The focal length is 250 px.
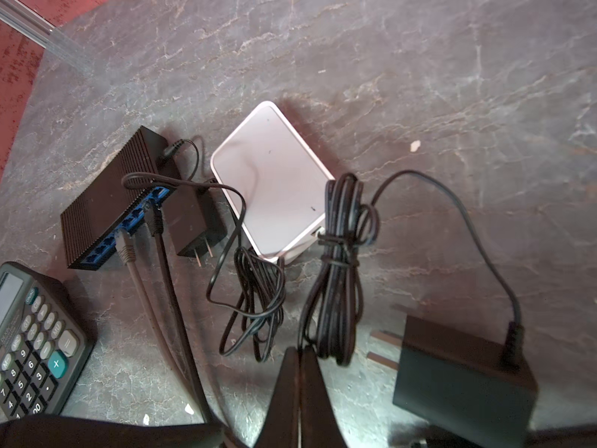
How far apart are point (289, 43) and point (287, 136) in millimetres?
103

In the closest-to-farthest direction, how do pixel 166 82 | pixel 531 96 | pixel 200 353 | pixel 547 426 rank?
pixel 547 426 → pixel 531 96 → pixel 200 353 → pixel 166 82

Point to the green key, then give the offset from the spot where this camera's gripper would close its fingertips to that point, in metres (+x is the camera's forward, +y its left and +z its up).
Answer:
(31,297), offset (0.169, 0.280, -0.025)

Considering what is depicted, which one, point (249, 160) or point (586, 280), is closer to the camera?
point (586, 280)

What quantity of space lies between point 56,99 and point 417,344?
1.936 ft

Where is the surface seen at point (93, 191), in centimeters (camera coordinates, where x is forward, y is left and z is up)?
(26.0, 21.4, 3.2)

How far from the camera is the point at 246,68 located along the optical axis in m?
0.241

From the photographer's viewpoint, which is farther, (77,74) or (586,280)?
(77,74)

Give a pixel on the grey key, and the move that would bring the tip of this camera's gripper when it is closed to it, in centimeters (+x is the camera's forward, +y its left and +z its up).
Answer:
[67, 344], offset (14.6, 22.0, -6.0)

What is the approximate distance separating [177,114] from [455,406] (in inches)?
12.43

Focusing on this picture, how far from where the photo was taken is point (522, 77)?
0.147 meters

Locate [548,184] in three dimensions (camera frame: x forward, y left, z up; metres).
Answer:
(0.133, -0.131, 0.020)

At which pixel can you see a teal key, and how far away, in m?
[56,364], 0.242 m

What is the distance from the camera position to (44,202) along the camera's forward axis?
35.2cm

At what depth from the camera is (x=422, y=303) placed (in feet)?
0.481

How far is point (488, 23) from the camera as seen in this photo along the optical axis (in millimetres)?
159

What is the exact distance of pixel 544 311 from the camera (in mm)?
126

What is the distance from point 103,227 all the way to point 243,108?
6.78 inches

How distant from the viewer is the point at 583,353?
118 millimetres

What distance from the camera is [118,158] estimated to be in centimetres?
25.3

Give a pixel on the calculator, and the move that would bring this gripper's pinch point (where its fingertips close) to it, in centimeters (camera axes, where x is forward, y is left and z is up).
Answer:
(23,341), offset (16.5, 28.3, -6.5)
